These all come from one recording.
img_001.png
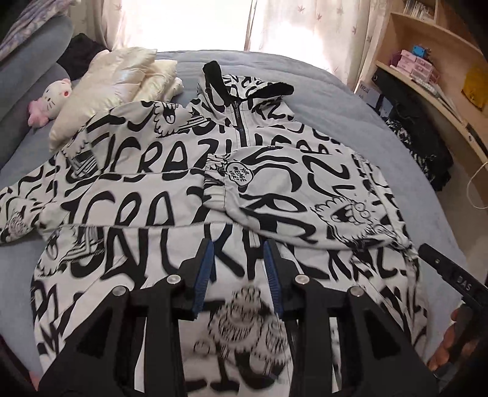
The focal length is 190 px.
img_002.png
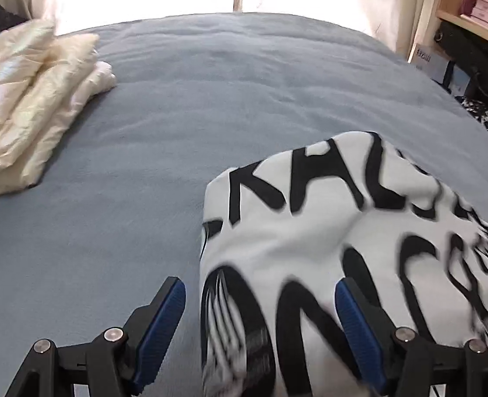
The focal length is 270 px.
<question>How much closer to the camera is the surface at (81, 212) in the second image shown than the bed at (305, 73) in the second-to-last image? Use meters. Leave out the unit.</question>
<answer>0.566</answer>
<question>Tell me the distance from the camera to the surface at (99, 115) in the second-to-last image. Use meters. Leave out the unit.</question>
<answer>0.290</answer>
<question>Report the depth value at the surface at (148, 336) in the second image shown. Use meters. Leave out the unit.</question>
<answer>0.074</answer>
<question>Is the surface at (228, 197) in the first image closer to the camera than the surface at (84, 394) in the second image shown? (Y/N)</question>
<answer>N.</answer>
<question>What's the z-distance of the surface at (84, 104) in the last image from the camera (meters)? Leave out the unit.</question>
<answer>0.381</answer>
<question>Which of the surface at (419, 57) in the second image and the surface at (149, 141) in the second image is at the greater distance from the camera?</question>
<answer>surface at (419, 57) in the second image</answer>
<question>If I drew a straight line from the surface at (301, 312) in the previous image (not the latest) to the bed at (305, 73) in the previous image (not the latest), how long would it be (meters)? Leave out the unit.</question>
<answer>1.086</answer>
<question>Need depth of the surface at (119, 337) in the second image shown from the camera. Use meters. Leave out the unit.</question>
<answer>0.069</answer>
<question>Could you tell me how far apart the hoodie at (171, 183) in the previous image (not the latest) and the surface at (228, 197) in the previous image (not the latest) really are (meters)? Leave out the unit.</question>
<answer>0.103</answer>
